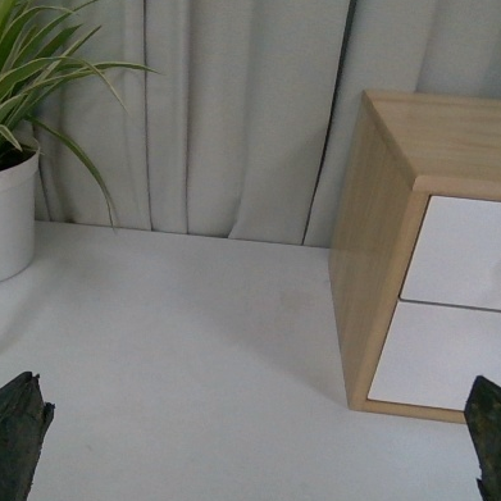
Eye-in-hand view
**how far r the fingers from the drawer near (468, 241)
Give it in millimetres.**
292 mm

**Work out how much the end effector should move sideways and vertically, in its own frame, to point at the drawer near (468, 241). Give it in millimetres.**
right by 166 mm; down by 70 mm

